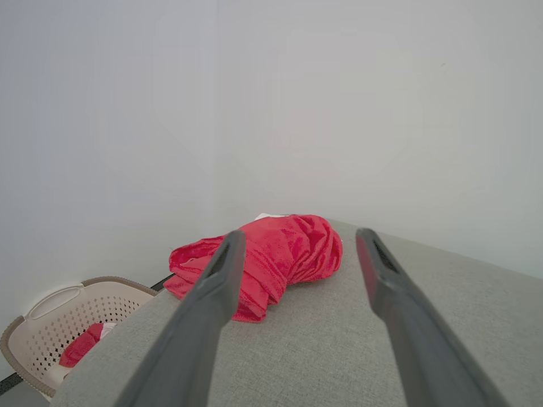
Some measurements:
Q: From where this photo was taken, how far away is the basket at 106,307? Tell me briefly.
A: Looks like 26.7 in.
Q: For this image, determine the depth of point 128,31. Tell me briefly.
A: 23.1 in from the camera.
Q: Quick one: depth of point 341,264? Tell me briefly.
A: About 16.0 in.
